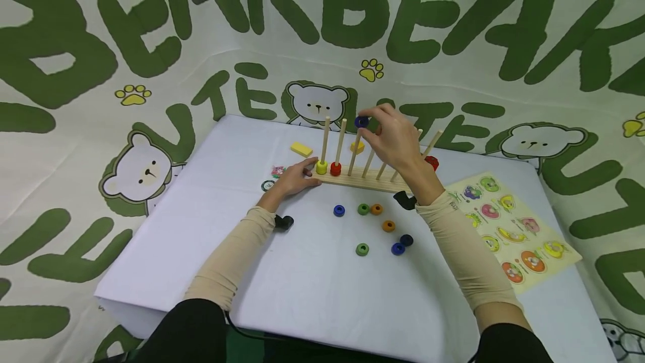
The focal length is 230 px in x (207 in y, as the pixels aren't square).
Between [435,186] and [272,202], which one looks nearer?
[435,186]

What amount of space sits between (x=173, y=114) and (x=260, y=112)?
24.1 centimetres

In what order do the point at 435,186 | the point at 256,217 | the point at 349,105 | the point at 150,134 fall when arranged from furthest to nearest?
the point at 349,105 → the point at 150,134 → the point at 256,217 → the point at 435,186

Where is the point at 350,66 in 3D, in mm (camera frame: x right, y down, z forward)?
(52, -304, 558)

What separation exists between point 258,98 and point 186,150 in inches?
10.40

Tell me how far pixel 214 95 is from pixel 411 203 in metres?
0.603

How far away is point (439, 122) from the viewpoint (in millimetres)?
643

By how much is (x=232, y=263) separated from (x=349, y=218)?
0.927 feet

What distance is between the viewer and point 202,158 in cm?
65.5

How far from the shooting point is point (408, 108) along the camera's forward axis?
2.015 ft

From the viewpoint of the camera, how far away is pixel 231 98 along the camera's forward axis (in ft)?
2.321

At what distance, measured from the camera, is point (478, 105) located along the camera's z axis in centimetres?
59.3

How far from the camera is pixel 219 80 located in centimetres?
62.8

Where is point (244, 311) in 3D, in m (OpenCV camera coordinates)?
(-0.158, 0.274, 0.441)

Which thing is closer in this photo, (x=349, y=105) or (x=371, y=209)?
(x=371, y=209)

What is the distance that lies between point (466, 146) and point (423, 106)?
9.32 inches

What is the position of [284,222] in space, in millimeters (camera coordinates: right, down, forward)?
(-97, 103, 521)

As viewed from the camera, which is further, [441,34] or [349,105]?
[349,105]

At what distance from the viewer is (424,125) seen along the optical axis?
651 millimetres

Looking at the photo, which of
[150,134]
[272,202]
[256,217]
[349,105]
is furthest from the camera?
[349,105]

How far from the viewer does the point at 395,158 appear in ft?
1.247

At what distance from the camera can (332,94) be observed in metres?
0.644

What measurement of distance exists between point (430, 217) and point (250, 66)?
595 millimetres
